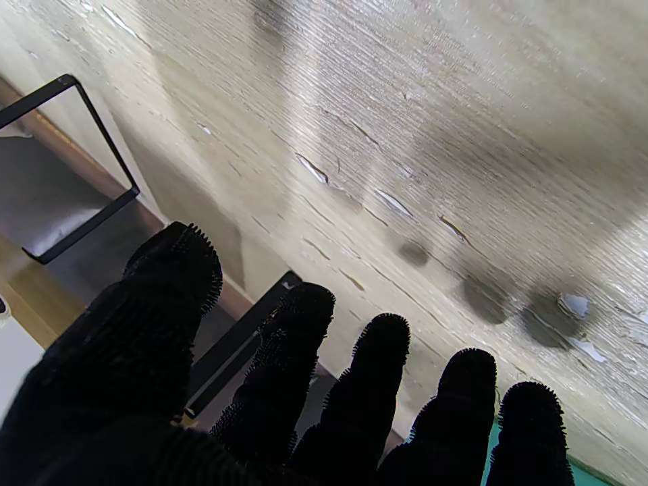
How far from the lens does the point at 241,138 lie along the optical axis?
20.0cm

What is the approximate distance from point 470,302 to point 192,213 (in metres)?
0.318

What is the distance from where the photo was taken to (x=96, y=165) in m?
0.589

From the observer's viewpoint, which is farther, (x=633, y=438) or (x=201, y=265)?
(x=633, y=438)

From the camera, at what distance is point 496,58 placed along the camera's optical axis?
0.287 ft

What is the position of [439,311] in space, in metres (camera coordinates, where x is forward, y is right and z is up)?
(0.185, 0.057, -0.034)

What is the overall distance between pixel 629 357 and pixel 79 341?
0.156m

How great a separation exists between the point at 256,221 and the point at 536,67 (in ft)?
0.712

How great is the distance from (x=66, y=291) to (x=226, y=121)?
1.276 feet

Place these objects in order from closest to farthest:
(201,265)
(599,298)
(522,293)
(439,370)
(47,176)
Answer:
(201,265), (599,298), (522,293), (439,370), (47,176)

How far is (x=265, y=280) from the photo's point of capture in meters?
0.384

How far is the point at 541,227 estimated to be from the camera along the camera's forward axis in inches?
4.37

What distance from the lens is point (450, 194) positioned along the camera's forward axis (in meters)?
0.126

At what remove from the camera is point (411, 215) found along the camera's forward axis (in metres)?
0.148

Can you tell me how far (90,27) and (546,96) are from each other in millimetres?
265

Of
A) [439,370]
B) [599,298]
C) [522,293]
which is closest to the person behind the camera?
[599,298]

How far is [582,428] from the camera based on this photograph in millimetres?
171

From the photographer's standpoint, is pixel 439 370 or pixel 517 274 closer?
pixel 517 274

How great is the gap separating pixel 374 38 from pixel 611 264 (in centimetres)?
9.0

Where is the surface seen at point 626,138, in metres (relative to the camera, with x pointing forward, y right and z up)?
(0.081, 0.064, 0.022)

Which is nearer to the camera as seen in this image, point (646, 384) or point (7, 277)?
point (646, 384)

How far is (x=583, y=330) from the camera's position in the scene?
0.128 metres

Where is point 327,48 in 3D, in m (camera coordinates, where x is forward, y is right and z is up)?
(0.118, 0.001, 0.061)
